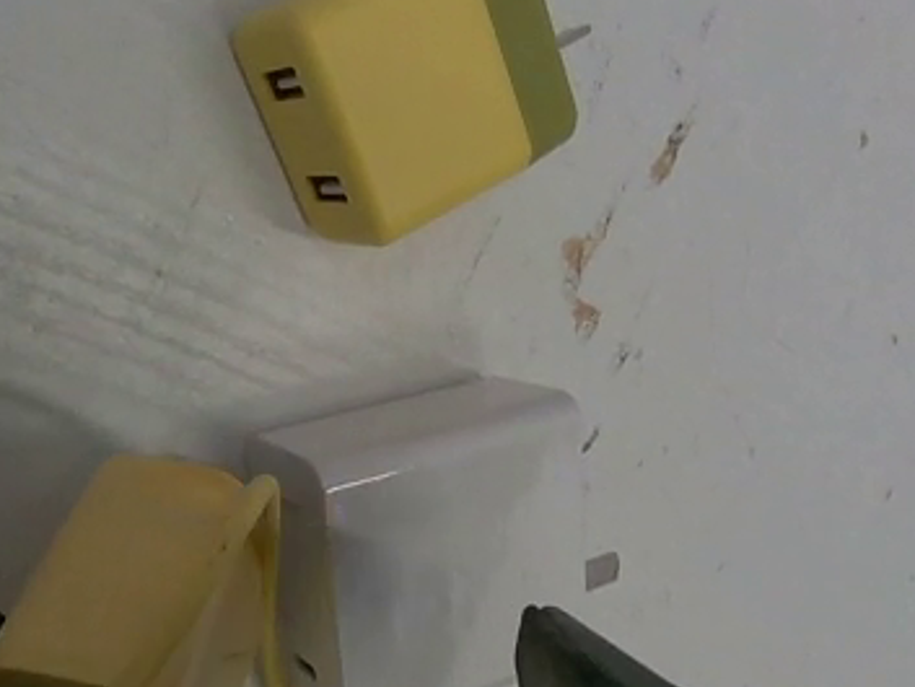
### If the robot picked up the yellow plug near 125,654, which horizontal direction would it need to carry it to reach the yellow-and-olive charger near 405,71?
right

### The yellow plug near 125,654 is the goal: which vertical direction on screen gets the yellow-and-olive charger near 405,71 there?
down

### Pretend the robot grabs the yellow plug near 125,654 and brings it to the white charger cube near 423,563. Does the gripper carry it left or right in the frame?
right

